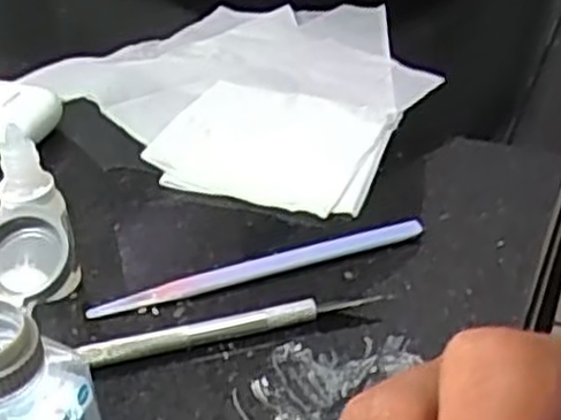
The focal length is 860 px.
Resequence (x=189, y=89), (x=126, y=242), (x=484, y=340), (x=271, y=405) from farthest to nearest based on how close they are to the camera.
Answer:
(x=189, y=89), (x=126, y=242), (x=271, y=405), (x=484, y=340)

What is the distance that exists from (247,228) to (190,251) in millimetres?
27

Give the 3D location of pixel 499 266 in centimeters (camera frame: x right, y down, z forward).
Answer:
(8.8, 2.3, 35.0)

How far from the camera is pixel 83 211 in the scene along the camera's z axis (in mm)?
389

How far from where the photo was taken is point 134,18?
71.8 centimetres

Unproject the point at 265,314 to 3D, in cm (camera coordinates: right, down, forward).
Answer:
(-0.6, 3.9, 32.0)

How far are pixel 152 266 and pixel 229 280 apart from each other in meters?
0.04

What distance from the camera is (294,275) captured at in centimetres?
34.8

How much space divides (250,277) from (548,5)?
544 mm

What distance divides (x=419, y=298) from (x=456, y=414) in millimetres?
191

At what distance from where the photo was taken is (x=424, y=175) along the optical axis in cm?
40.3

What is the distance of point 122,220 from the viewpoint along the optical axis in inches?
15.10

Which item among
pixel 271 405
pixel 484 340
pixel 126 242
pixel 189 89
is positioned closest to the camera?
pixel 484 340

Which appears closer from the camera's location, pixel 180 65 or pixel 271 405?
pixel 271 405

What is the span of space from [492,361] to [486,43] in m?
0.63

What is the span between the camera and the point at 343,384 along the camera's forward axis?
0.30 m

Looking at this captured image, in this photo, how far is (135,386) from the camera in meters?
0.30

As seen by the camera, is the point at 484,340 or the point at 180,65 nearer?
the point at 484,340

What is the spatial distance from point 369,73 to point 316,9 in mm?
97

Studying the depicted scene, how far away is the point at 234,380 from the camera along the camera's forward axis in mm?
304

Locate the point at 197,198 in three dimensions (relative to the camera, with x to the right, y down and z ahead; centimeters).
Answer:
(-3.8, -0.5, 39.8)

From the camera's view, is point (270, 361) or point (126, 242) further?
point (126, 242)

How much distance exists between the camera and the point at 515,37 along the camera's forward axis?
2.530 feet
